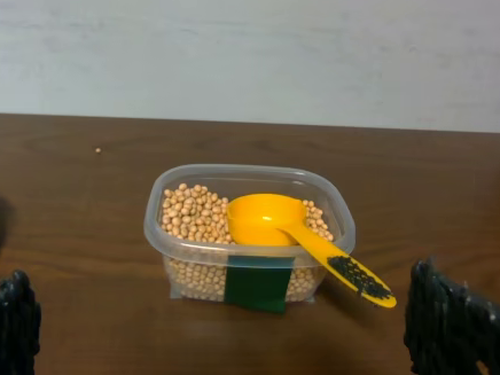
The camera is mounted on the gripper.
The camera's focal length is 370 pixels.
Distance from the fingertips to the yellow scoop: 0.22 meters.
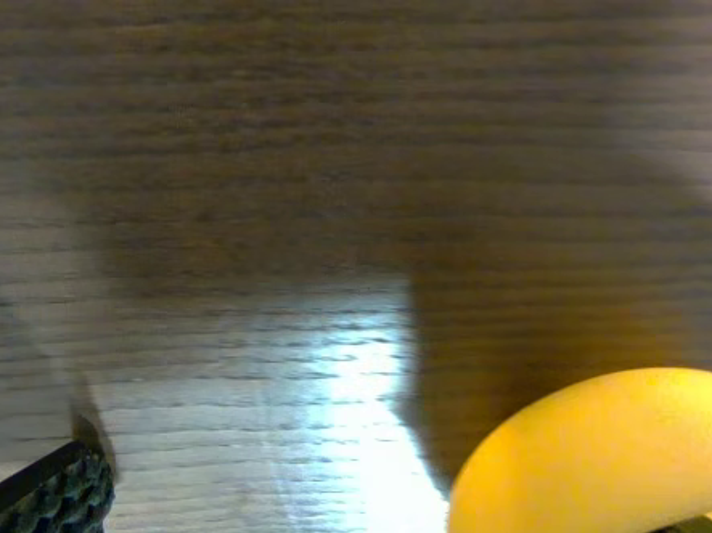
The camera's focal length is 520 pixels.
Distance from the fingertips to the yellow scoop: 0.05 meters.
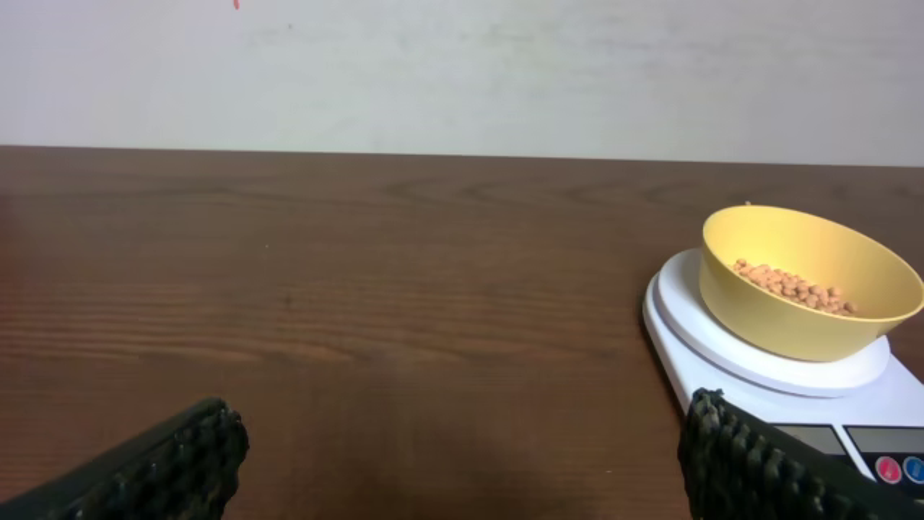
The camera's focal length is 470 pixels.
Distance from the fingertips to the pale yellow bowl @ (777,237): 0.34 meters.
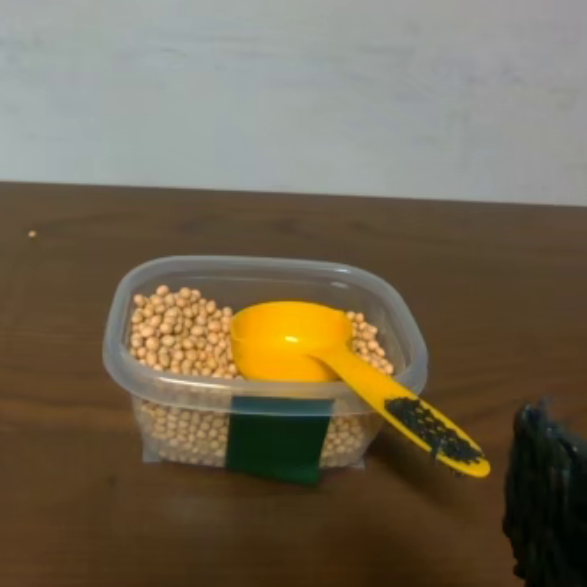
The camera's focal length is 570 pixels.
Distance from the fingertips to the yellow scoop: 0.22 meters.
